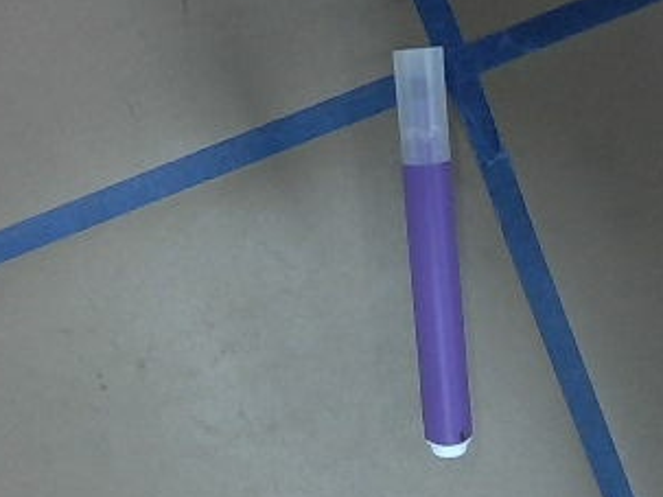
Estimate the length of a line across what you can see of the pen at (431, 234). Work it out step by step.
Actual size ≈ 13.1 cm
Edges: (417, 48), (449, 456)
Apparent size = √((449 - 417)² + (456 - 48)²) = 409 px
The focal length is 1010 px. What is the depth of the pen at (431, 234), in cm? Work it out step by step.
Depth = focal length · actual size / apparent size = 1010 · 13.1 / 409 = 32.3 cm
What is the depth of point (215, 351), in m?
0.338
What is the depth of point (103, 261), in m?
0.332
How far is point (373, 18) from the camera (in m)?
0.316
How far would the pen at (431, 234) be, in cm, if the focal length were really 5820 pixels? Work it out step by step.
Depth = focal length · actual size / apparent size = 5820 · 13.1 / 409 = 186.4 cm
